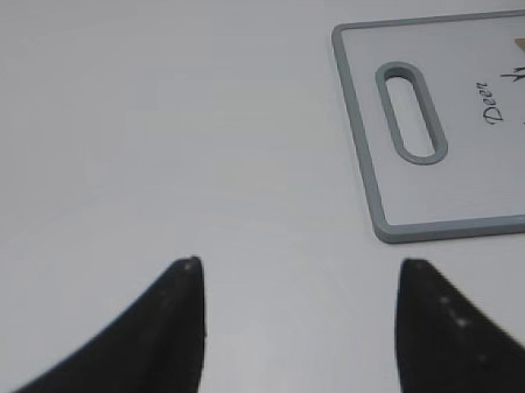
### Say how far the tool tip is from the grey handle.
39.1 cm from the fingertips.

